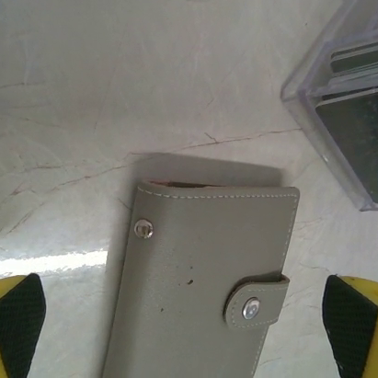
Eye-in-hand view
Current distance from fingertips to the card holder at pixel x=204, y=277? 49 millimeters
